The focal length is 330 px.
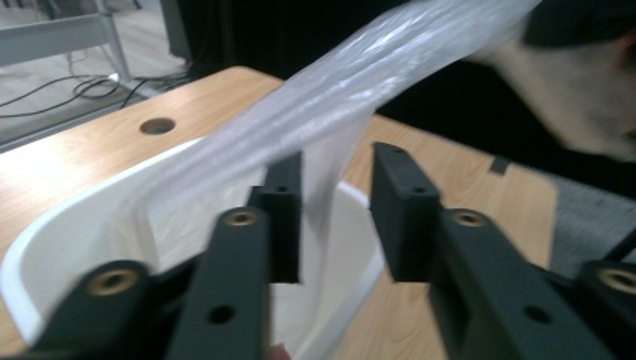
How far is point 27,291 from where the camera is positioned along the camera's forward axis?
110 mm

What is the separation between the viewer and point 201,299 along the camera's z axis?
0.168ft

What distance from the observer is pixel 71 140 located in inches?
17.19

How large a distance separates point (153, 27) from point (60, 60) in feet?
2.758

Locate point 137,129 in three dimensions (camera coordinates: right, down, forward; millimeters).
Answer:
(-261, -73, 467)

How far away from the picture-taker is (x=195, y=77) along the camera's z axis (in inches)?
73.83

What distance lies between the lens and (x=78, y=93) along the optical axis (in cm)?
175.1

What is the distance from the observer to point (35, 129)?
147.9 centimetres

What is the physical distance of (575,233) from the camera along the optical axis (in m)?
1.216

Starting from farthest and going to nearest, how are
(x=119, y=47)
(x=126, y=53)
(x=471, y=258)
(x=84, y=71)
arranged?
1. (x=126, y=53)
2. (x=84, y=71)
3. (x=119, y=47)
4. (x=471, y=258)

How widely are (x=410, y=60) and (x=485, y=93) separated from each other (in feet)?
3.772

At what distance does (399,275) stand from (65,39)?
1.989 m

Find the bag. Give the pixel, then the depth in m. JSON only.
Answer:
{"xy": [330, 113], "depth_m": 0.113}

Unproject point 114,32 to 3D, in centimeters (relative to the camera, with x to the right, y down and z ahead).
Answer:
(-104.6, -76.2, 166.2)

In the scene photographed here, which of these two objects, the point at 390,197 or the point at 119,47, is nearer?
the point at 390,197

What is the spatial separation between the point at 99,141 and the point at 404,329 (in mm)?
441

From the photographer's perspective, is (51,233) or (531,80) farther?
(531,80)

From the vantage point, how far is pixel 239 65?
5.150 ft
